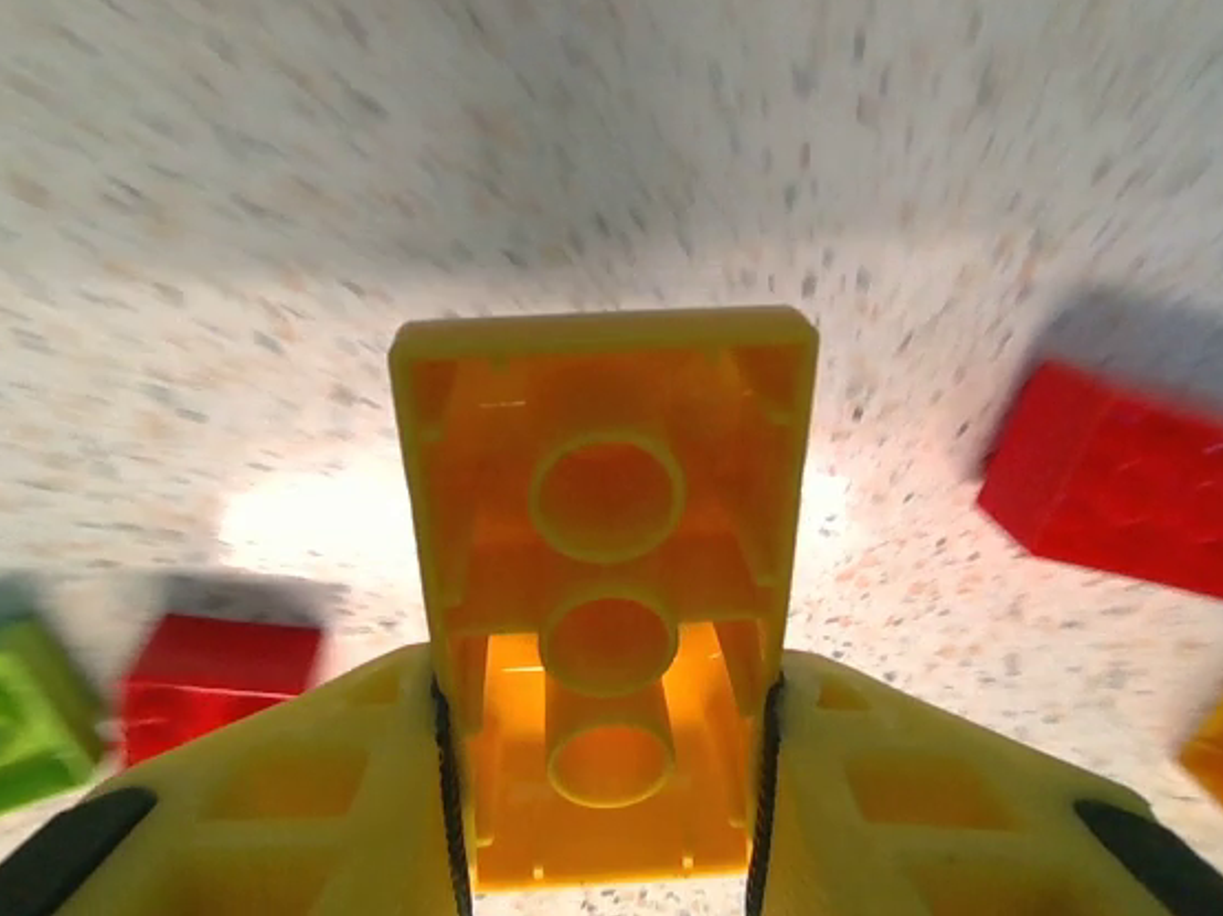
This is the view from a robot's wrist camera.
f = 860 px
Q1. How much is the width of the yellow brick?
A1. 31 millimeters

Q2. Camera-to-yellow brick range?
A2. 73 millimeters

